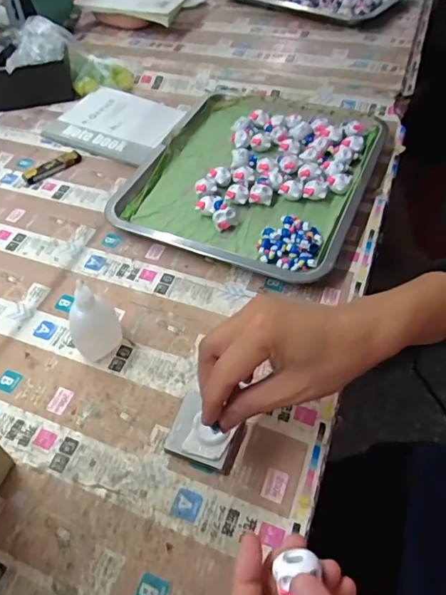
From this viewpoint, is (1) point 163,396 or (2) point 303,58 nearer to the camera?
(1) point 163,396

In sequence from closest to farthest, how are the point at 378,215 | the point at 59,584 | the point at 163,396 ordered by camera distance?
the point at 59,584 → the point at 163,396 → the point at 378,215

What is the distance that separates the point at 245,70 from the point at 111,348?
0.478 meters

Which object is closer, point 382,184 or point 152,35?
point 382,184

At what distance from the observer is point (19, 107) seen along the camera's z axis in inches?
27.79

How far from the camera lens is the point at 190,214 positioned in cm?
55.7

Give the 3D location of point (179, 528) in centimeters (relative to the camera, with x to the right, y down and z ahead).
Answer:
(-3.2, 16.4, 34.8)

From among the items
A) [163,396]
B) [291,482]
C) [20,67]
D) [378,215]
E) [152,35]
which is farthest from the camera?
[152,35]

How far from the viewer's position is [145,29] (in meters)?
0.776

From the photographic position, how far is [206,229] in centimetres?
54.2

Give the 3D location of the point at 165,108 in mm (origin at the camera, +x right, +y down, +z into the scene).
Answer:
(-83, -273, 683)

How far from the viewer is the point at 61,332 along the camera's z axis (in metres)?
0.457

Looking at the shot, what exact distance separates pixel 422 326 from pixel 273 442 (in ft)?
0.466

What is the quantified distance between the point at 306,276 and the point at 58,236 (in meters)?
0.286

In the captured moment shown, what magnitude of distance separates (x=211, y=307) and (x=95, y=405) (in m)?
0.143

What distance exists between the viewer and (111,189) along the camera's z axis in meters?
0.593

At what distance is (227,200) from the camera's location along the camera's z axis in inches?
21.36

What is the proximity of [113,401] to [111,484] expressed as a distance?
6.9 cm

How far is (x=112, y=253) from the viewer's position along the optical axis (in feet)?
1.722

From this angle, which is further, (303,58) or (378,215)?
(303,58)

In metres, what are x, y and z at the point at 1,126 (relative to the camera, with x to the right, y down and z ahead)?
(-0.329, -0.254, 0.682)

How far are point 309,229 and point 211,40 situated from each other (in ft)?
1.373

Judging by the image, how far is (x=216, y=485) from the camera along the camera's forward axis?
0.366 metres
